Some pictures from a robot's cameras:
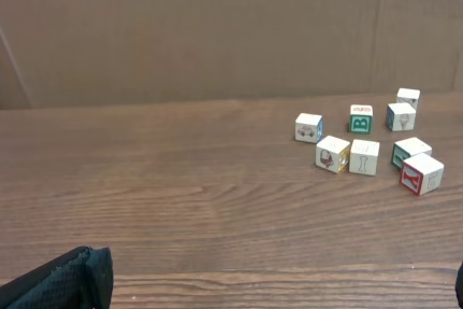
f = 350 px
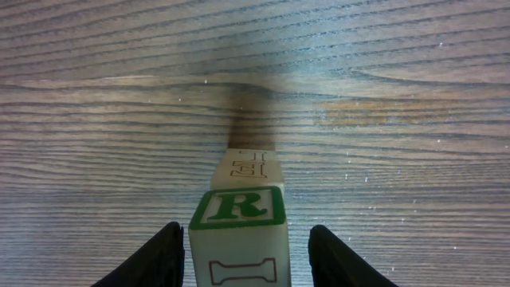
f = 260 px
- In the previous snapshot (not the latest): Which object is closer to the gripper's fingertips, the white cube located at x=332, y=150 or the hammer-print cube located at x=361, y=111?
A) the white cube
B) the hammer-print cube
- A
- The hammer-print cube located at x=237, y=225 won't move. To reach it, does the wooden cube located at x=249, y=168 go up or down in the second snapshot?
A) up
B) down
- B
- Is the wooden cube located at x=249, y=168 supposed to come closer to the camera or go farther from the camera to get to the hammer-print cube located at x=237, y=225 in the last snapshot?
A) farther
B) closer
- B
